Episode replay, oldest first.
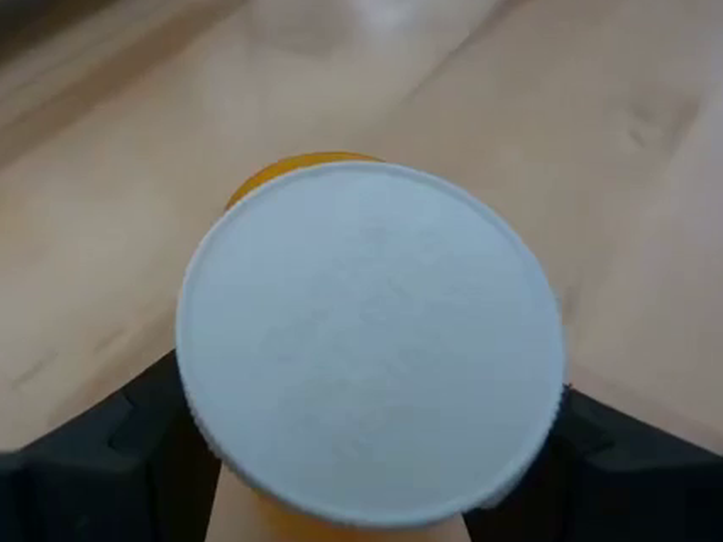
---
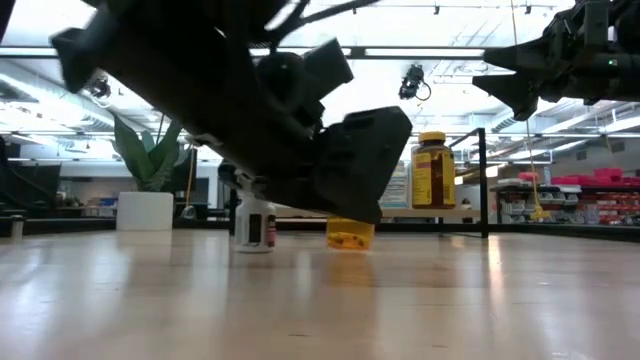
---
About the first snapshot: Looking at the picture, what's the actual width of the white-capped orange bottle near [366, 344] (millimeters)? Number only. 43
